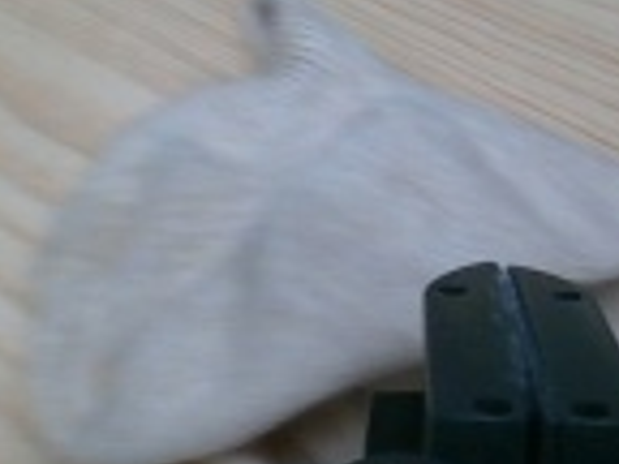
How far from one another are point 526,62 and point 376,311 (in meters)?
0.09

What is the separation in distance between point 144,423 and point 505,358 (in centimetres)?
6.3

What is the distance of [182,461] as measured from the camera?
0.13 meters

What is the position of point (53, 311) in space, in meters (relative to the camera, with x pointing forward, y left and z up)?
(0.148, 0.039, -0.012)

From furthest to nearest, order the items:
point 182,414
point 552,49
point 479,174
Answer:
point 552,49, point 479,174, point 182,414

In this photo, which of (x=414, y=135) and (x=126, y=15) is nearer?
(x=414, y=135)

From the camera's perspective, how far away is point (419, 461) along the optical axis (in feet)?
0.24

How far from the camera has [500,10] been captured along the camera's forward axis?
0.648ft

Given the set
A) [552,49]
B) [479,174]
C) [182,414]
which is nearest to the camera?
[182,414]

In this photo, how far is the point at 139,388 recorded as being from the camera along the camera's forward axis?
0.412ft

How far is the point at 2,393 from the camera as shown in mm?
146

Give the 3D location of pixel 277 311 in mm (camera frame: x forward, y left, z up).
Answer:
(124, 4, -11)

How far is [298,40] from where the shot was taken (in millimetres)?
185

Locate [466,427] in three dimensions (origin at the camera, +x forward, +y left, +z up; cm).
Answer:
(7.5, -1.3, -1.6)

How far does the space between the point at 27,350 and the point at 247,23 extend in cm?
8.2

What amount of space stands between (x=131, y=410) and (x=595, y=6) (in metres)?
0.13

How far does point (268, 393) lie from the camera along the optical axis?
11.7cm

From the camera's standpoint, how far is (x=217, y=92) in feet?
0.58

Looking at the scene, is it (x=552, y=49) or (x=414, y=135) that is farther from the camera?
(x=552, y=49)

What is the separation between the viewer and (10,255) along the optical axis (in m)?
0.16

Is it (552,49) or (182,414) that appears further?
(552,49)
